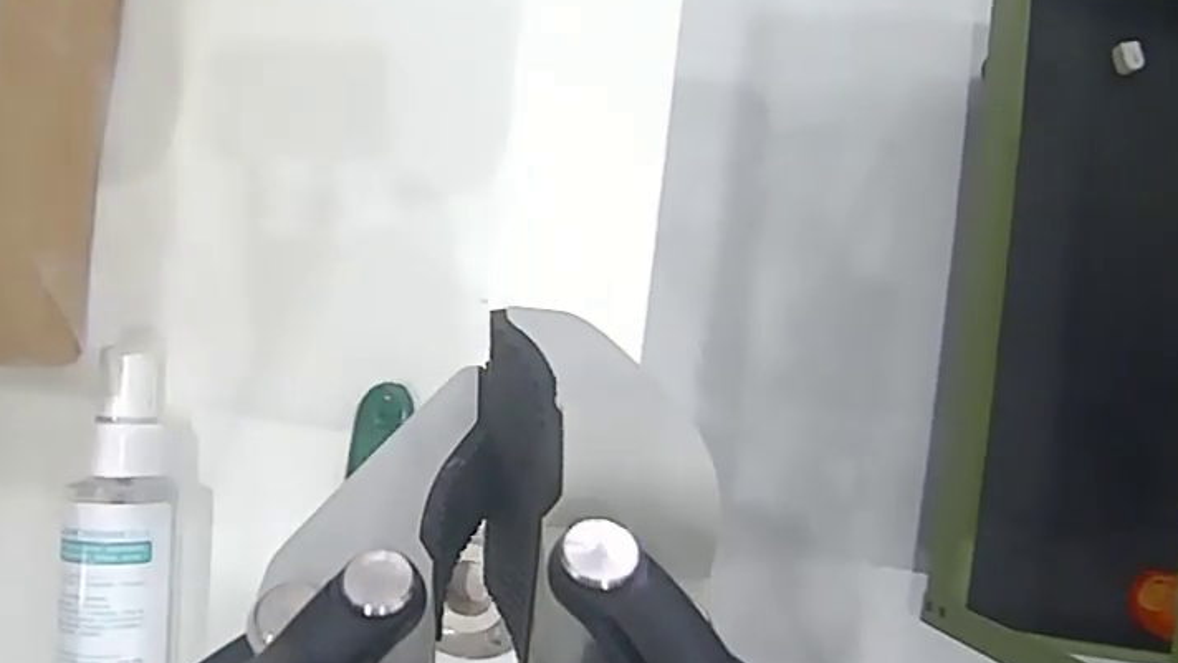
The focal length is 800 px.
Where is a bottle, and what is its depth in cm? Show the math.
Position in the image: (119, 515)
Opposite edges: (62, 538), (174, 542)
Apparent size = √((174 − 62)² + (542 − 538)²) = 112 px
True size ≈ 3.5 cm
Distance from the camera = focal length × true size ÷ apparent size = 800 × 3.5 ÷ 112 = 25.0 cm
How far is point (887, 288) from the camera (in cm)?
88.0
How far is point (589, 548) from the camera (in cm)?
8.4
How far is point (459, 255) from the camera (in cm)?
29.4
